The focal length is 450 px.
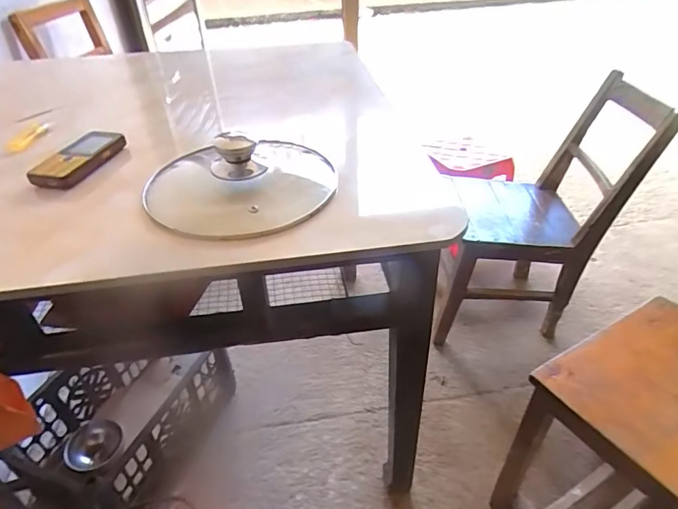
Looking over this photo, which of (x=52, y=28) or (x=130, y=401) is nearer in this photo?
(x=130, y=401)

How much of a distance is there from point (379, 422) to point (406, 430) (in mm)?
116

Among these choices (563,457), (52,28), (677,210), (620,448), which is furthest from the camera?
(677,210)

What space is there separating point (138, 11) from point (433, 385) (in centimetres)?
196.5

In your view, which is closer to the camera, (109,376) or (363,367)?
(109,376)

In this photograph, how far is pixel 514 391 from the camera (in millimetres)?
1085

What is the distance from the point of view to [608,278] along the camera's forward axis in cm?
140.1

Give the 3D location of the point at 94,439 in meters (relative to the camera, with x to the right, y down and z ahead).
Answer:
(-0.514, 0.388, 0.948)

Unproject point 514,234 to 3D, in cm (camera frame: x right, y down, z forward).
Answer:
(40.6, -4.7, 104.6)

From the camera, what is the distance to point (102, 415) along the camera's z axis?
1008mm

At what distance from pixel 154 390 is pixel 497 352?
886 millimetres

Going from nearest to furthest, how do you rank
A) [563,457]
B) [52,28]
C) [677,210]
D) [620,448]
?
[620,448]
[563,457]
[52,28]
[677,210]

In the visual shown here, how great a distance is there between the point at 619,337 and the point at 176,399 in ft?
2.679

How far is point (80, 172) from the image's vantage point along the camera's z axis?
0.556 m

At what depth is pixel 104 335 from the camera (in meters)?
0.585

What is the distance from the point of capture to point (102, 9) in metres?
1.831

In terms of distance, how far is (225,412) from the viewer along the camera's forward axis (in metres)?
1.098

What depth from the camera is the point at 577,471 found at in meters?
0.945

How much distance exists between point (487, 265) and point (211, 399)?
2.799 feet

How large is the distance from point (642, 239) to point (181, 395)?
5.005ft

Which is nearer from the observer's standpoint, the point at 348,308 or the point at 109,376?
the point at 348,308

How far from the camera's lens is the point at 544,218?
3.653ft

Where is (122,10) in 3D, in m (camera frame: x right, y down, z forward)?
(-0.915, -1.033, 1.909)
